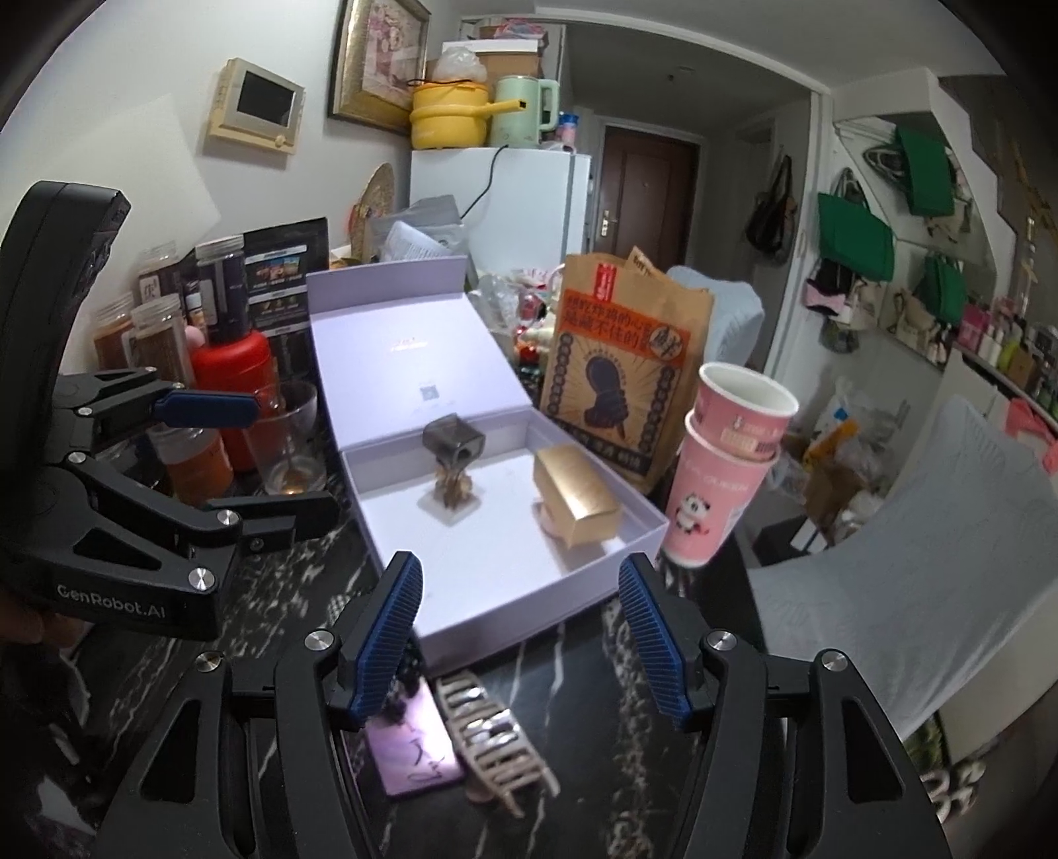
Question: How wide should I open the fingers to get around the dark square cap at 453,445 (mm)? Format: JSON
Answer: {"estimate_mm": 46}

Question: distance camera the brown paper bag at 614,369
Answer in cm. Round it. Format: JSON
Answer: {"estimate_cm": 40}

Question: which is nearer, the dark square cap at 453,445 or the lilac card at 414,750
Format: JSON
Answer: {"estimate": "lilac card"}

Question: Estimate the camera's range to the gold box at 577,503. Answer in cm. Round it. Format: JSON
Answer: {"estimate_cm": 33}

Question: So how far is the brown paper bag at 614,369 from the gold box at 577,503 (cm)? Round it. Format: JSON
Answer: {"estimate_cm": 16}

